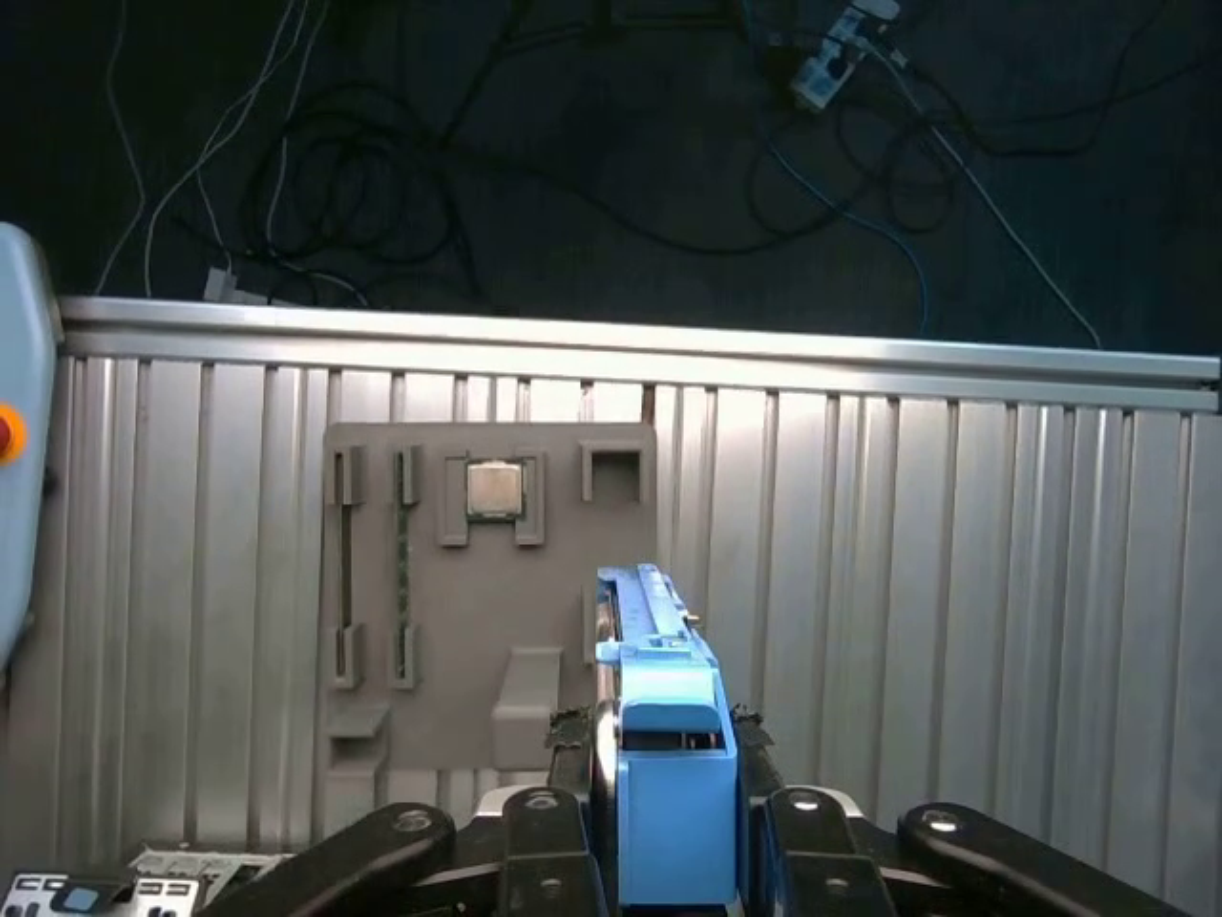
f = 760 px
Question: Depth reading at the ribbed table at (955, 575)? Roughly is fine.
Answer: 49 centimeters

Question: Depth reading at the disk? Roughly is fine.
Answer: 13 centimeters

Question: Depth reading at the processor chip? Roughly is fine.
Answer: 46 centimeters

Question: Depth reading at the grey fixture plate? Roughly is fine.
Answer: 47 centimeters

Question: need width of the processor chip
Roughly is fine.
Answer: 3 centimeters

